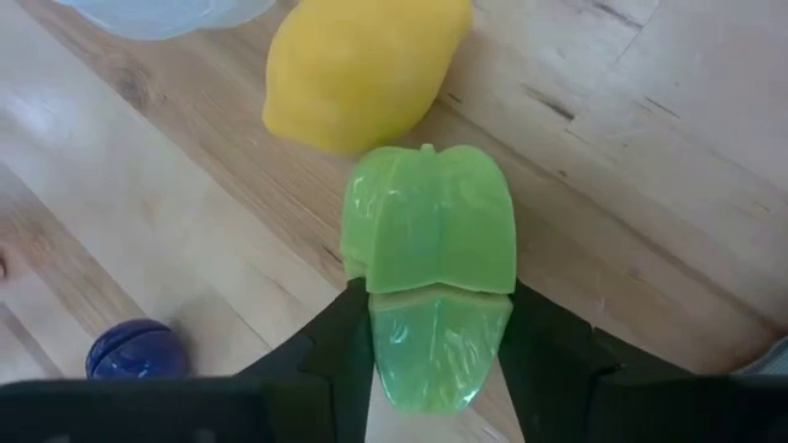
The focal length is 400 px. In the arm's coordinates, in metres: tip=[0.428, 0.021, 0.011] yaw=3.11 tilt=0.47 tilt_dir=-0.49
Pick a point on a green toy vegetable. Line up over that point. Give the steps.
Green toy vegetable: pixel (427, 215)
Going straight down, the gripper lands at: (435, 291)
Error right in the picture ≈ 0.004 m
Error up in the picture ≈ 0.023 m
Picture right, in the arm's axes = (cos(yaw), sin(yaw)) = (cos(3.11), sin(3.11)) = (-1.000, 0.032)
Picture up, in the arm's axes = (-sin(yaw), cos(yaw)) = (-0.032, -1.000)
Move = error right × picture right + error up × picture up = 0.004 × (-1.000, 0.032) + 0.023 × (-0.032, -1.000) = (-0.005, -0.023) m
Goal = tip + move = (0.428, 0.021) + (-0.005, -0.023) = (0.423, -0.002) m
Distance to move = √((-0.005)² + (-0.023)²) = 0.024 m
Lined up before moving (within 0.02 m)? 0.024 ≥ 0.02, so no
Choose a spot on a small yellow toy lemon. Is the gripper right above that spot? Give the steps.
Small yellow toy lemon: pixel (362, 51)
Going straight down, the gripper lands at: (435, 291)
Error right in the picture ≈ -0.014 m
Error up in the picture ≈ 0.061 m
Picture right, in the arm's axes = (cos(yaw), sin(yaw)) = (cos(3.11), sin(3.11)) = (-1.000, 0.032)
Picture up, in the arm's axes = (-sin(yaw), cos(yaw)) = (-0.032, -1.000)
Move = error right × picture right + error up × picture up = -0.014 × (-1.000, 0.032) + 0.061 × (-0.032, -1.000) = (0.012, -0.061) m
Goal = tip + move = (0.428, 0.021) + (0.012, -0.061) = (0.440, -0.040) m
Distance to move = √(0.012² + (-0.061)²) = 0.062 m
Lined up (within 0.02 m)? 0.062 ≥ 0.02, so no
